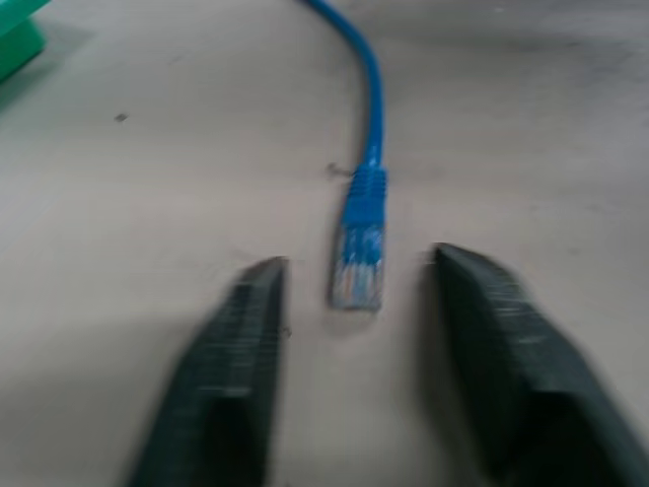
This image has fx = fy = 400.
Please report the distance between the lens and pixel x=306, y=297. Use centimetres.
10.0
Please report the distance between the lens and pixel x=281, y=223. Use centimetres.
11.2
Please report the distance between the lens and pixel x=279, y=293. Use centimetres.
9.6
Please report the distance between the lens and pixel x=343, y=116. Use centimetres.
13.4
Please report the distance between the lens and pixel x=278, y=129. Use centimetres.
13.3
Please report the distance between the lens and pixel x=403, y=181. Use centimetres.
11.7
